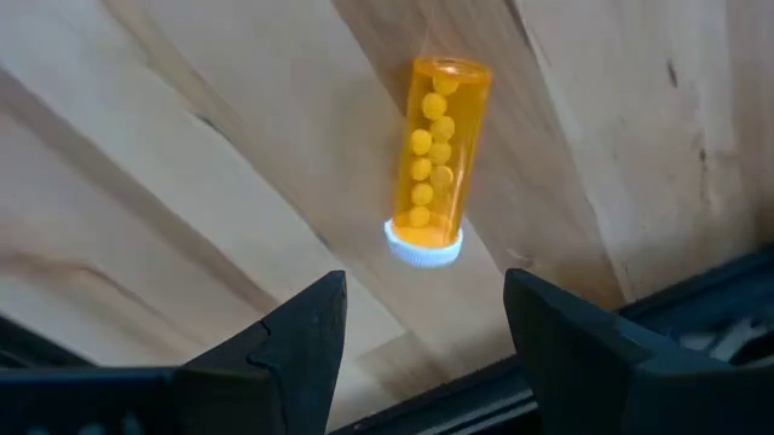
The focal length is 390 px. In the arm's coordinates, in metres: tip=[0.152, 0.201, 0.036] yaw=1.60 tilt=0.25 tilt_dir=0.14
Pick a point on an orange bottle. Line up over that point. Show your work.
Orange bottle: pixel (432, 162)
Going straight down, the gripper lands at: (422, 214)
Error right in the image ≈ 0.003 m
Error up in the image ≈ 0.017 m
Image right, in the arm's axes = (cos(yaw), sin(yaw)) = (cos(1.60), sin(1.60)) = (-0.029, 1.000)
Image up, in the arm's axes = (-sin(yaw), cos(yaw)) = (-1.000, -0.029)
Move = error right · image right + error up · image up = 0.003 · (-0.029, 1.000) + 0.017 · (-1.000, -0.029) = (-0.017, 0.003) m
Target = tip + move = (0.152, 0.201) + (-0.017, 0.003) = (0.135, 0.204) m
Length of the move = √((-0.017)² + 0.003²) = 0.017 m
Already lined up (within 0.02 m)? 0.017 < 0.02, so yes
